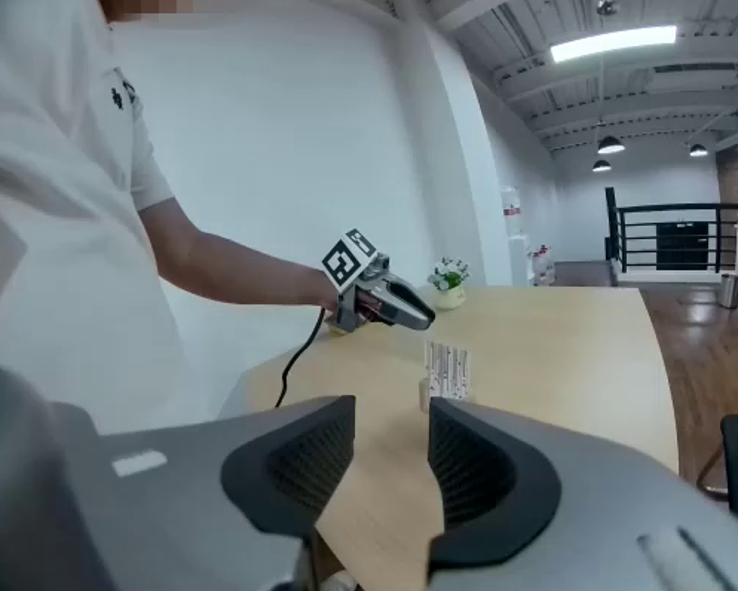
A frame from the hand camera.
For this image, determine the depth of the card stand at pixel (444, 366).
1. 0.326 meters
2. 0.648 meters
1
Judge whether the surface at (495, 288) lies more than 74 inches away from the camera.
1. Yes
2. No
2
